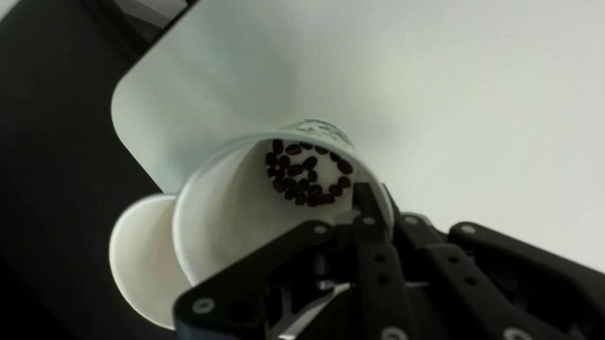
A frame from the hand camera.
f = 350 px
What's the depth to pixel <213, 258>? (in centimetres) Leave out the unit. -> 17.5
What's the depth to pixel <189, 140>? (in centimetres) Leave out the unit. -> 30.9
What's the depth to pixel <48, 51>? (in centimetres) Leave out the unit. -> 57.2
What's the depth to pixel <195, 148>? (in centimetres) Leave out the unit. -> 31.1
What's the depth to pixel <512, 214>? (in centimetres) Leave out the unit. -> 28.9
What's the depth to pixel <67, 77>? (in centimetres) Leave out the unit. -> 57.8
